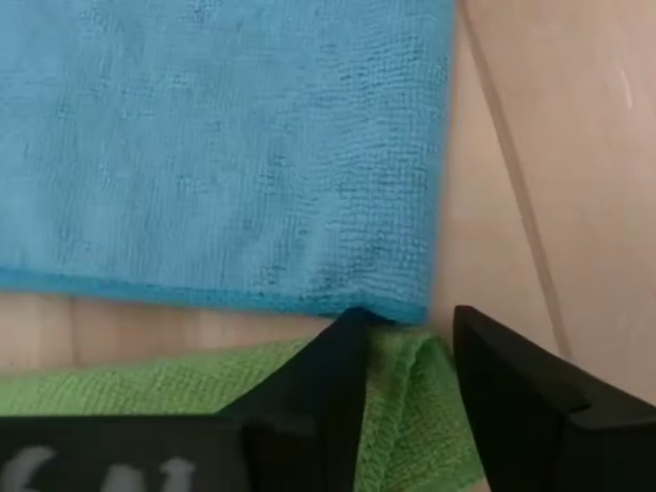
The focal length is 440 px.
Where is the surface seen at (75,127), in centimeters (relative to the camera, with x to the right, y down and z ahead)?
(-7.0, -3.3, 12.9)

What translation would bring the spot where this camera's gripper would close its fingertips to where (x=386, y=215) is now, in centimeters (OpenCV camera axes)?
(-0.5, -2.8, 0.0)

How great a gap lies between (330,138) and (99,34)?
7.4cm

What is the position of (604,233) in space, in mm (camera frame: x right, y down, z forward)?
(69, -3, 105)

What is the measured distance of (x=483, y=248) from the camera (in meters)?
0.108

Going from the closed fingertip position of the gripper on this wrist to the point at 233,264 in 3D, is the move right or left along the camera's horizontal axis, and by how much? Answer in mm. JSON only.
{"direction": "left", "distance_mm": 44}

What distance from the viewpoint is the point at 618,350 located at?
0.099 meters

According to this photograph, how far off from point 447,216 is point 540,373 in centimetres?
5.3

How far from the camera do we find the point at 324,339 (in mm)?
86

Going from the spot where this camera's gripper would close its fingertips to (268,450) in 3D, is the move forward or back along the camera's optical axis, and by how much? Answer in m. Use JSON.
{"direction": "back", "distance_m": 0.071}

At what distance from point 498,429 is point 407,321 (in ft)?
0.111

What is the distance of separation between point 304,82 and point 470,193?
0.178ft

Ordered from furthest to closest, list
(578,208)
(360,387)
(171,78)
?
1. (171,78)
2. (578,208)
3. (360,387)

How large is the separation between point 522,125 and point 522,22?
0.031m

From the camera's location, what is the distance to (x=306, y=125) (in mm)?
120

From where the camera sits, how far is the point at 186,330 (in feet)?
0.379

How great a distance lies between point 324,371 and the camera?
0.235ft

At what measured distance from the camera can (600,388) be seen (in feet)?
0.200

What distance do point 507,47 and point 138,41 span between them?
103 mm

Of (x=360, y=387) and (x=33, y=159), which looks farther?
(x=33, y=159)

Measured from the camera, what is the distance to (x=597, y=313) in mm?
101

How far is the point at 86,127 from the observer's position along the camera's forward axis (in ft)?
0.421

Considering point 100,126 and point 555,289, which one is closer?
point 555,289

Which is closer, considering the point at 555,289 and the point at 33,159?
the point at 555,289

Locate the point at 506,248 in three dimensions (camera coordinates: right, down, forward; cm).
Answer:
(4.5, 0.1, 10.8)

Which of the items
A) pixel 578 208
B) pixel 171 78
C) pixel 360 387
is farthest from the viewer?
pixel 171 78

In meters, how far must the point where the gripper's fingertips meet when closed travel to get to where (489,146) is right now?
0.052
